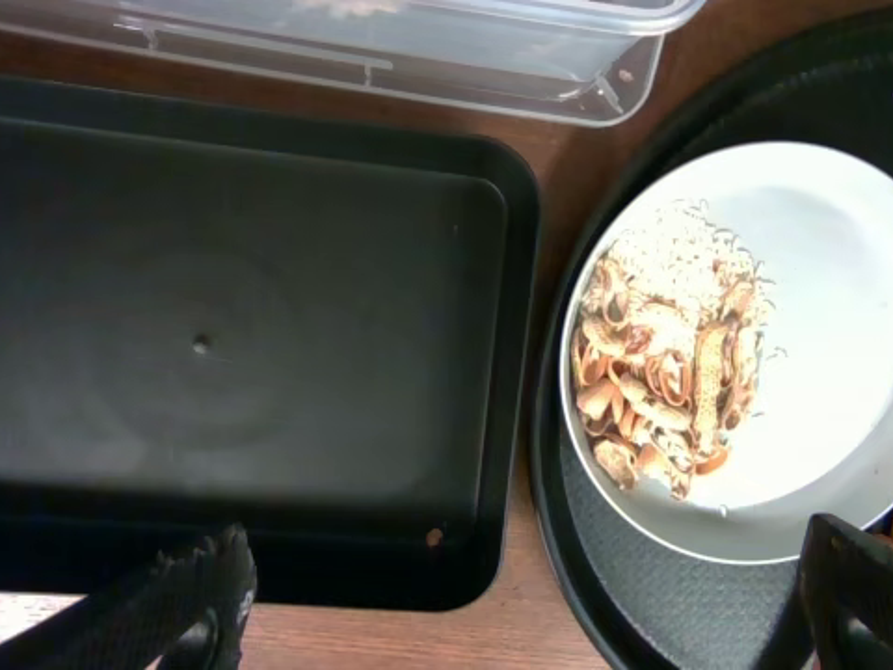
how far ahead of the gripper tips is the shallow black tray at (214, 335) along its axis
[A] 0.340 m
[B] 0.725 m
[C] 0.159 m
[C] 0.159 m
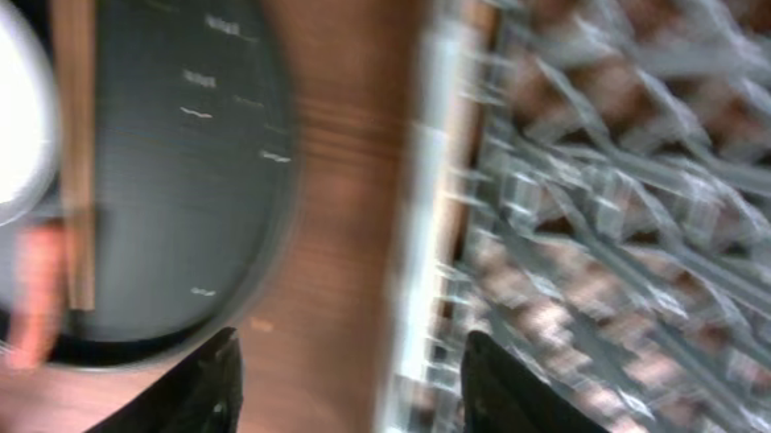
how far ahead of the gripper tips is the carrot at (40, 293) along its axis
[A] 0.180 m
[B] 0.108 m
[A] 0.180 m
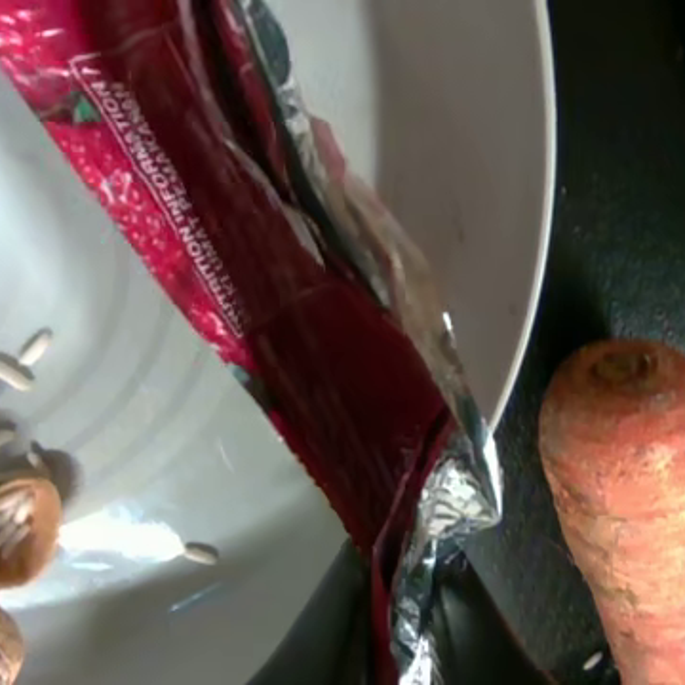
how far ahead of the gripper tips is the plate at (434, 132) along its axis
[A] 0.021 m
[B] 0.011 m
[A] 0.021 m
